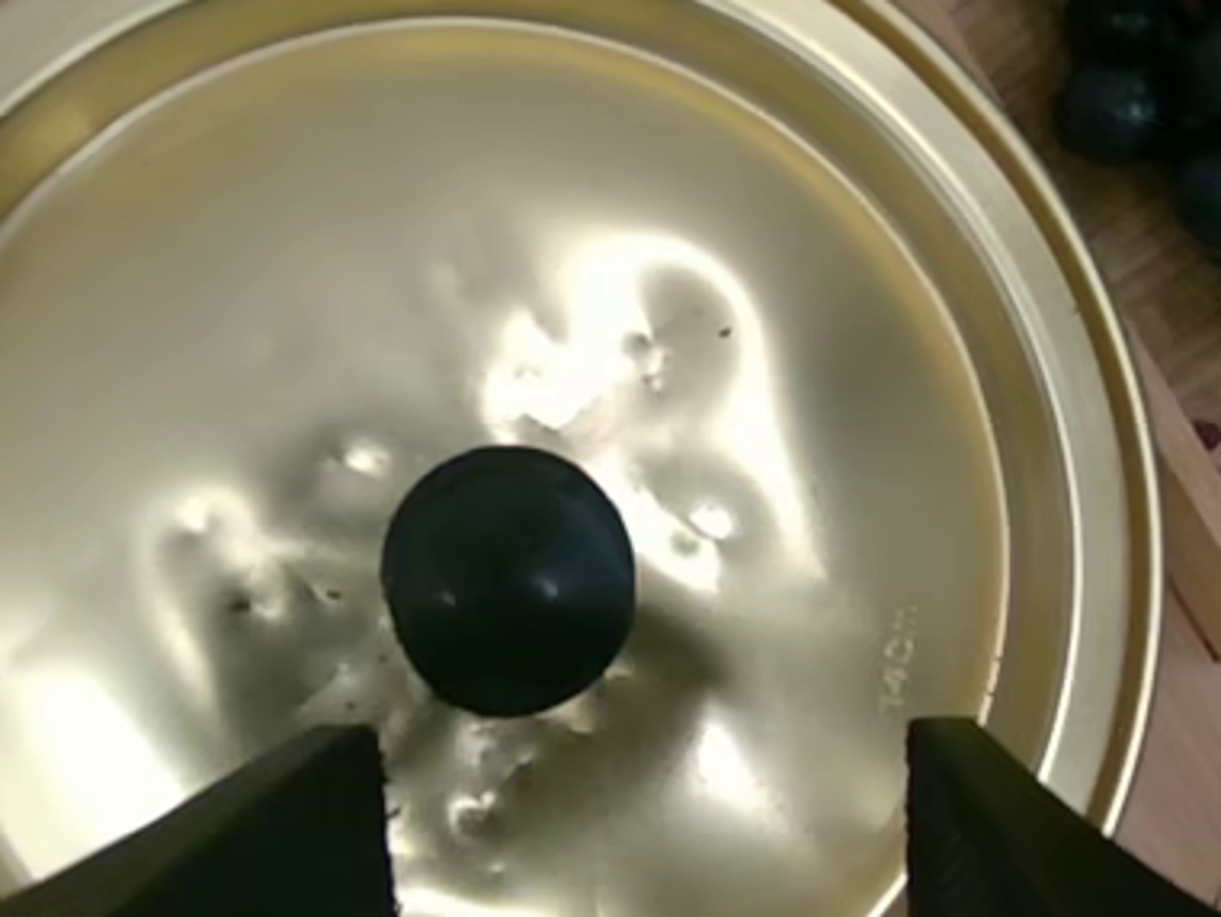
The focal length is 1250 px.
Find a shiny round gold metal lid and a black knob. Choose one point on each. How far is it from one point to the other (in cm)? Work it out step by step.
Shiny round gold metal lid: at (309, 171), depth ≈ 14.3 cm
Black knob: at (511, 556), depth ≈ 12.7 cm
Gap across the image ≈ 5.1 cm
Depth gap = 14.3 - 12.7 = 1.6 cm
Total distance = sqrt(gap across the image^2 + depth gap^2) = sqrt(5.1^2 + 1.6^2) = 5.3 cm
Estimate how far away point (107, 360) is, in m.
0.136
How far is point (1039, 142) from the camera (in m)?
0.231
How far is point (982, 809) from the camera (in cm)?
9.6
